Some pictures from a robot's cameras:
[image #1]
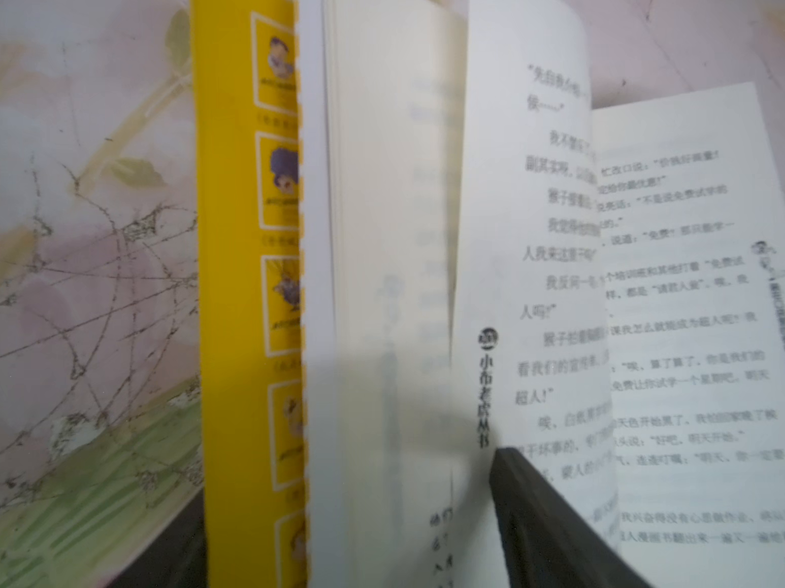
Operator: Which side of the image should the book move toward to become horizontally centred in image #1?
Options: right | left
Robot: left
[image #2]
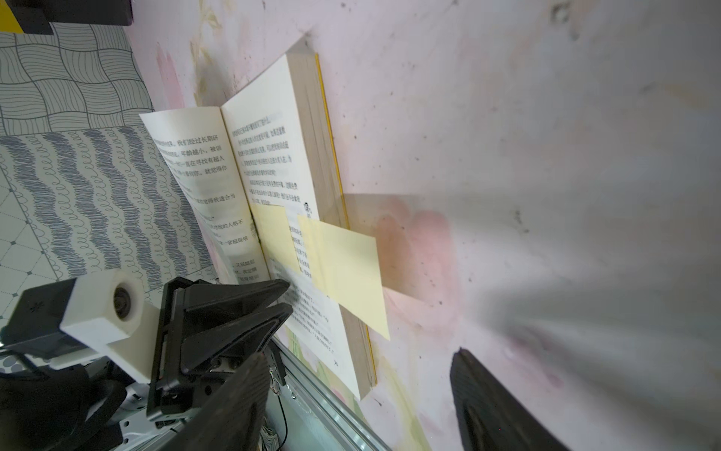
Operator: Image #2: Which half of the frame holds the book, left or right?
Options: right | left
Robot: left
